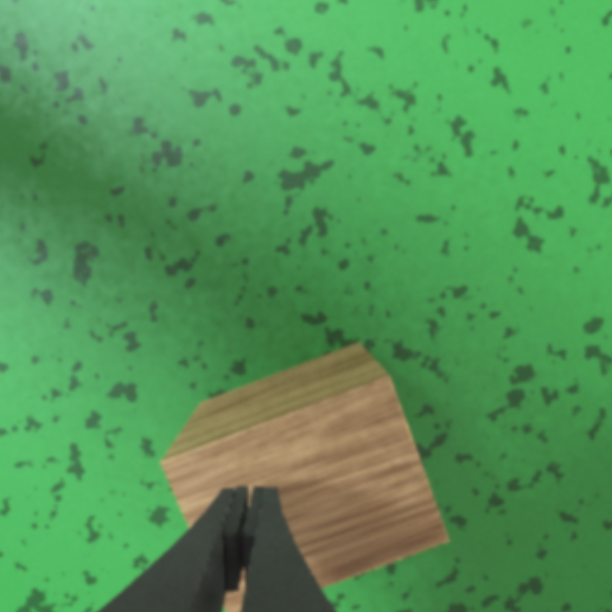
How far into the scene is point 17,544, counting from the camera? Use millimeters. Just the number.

176

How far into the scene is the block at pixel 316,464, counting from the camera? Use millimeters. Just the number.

120

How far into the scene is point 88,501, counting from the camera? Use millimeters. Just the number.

175

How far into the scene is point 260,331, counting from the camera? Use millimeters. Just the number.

173

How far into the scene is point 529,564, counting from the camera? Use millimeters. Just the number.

180

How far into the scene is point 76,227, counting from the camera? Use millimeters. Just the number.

170

